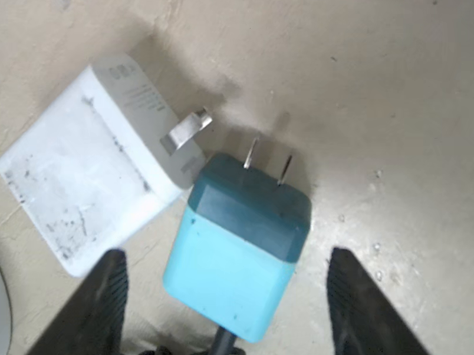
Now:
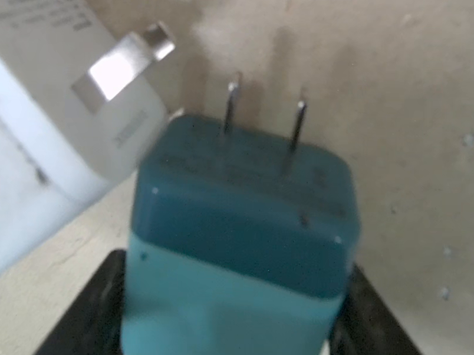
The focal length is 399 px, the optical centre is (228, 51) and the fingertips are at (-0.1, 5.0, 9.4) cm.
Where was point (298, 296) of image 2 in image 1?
[273, 259]
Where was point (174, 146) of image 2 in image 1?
[217, 165]
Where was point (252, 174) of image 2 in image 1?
[256, 187]
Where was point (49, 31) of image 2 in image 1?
[147, 111]
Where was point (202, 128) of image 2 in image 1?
[231, 161]
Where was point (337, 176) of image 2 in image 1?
[302, 202]
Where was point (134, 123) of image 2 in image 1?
[189, 162]
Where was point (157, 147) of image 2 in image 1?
[202, 172]
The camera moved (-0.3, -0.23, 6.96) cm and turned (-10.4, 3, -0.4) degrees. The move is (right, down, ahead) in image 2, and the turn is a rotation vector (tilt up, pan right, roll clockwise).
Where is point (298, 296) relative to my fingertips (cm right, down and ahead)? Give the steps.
Same point in image 1: (273, 259)
Lens distortion: small
Corrected for the turn = (273, 259) rotated by (10.4, -3, 0.4) degrees = (248, 174)
Disparity in y = 174 - 296 = -122 px
Pixels from centre = 174 - 51 = 123 px
Depth = (focal length * move down - pixels from centre * move ahead) / disparity = (399 * (-0.23) - 123 * 6.96) / (-122) = (-91.77 - 856.08) / (-122) = -947.85 / (-122) = 7.8 cm
Right of the camera: about 1.4 cm
Down from the camera: about 4.5 cm
From the fingertips = (right, down, depth) - fingertips = (1.4, 4.5, 7.8) - (-0.1, 5.0, 9.4) = (1.5, -0.5, -1.6) cm
Would the fingertips close on that exact spot? maybe
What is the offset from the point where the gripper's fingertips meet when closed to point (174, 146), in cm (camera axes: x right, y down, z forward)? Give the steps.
Same point in image 1: (217, 165)
Lens distortion: small, but non-square pixels can throw off triangulation
Depth by eye: about 7.9 cm
Right of the camera = (x - centre x) * depth / focal length = (174 - 228) * 7.9 / 399 = -1.1 cm
Down from the camera = (y - centre y) * depth / focal length = (146 - 51) * 7.9 / 399 = 1.9 cm
From the fingertips = (right, down, depth) - fingertips = (-1.1, 1.9, 7.9) - (-0.1, 5.0, 9.4) = (-1.0, -3.1, -1.5) cm
Would the fingertips close on that exact spot? no
